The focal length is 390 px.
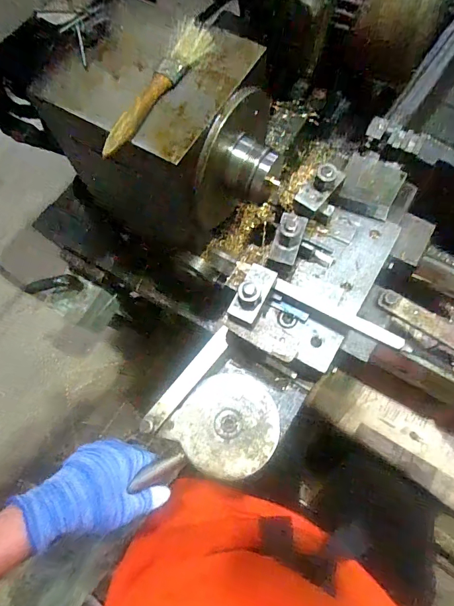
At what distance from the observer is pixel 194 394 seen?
0.40 m

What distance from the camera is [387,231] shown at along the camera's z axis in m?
0.41

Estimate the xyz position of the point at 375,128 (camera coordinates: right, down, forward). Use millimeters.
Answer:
(181, -212, 476)

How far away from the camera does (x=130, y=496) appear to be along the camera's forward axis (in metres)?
0.36

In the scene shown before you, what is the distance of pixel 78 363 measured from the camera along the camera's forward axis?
1.32 m

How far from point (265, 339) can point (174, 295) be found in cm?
29.6

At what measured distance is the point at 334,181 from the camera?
1.226 feet

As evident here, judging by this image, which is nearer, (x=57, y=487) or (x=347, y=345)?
(x=57, y=487)

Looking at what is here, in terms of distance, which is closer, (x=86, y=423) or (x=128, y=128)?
(x=128, y=128)

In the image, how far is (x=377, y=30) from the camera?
0.51 meters

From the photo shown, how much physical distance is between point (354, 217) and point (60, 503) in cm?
39.0

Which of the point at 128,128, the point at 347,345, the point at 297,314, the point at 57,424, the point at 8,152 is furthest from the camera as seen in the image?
the point at 8,152

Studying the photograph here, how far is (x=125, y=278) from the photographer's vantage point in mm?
626

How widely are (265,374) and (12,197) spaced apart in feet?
5.56

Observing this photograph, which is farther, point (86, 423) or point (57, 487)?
point (86, 423)

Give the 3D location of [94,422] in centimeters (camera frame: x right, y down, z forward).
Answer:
(-44.2, 39.6, 130.0)

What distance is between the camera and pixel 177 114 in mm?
347

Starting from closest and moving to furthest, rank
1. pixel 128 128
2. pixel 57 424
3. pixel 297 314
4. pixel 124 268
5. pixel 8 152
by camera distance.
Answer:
pixel 128 128 → pixel 297 314 → pixel 124 268 → pixel 57 424 → pixel 8 152

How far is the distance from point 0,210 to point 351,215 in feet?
5.55

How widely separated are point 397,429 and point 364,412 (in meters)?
0.04

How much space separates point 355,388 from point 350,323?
0.650ft

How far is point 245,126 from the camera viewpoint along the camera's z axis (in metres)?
0.45

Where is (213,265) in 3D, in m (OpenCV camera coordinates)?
(-0.017, -0.047, 0.494)
